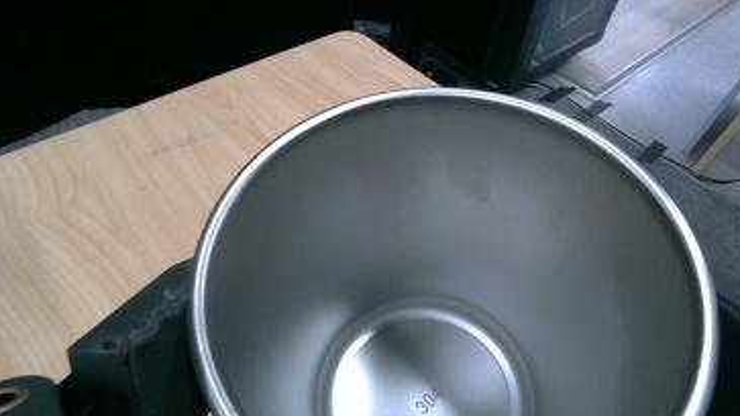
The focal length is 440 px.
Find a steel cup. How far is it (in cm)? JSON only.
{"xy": [455, 264], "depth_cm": 10.5}
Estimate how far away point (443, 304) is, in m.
0.112
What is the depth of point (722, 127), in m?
1.389
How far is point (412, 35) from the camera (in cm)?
151.8
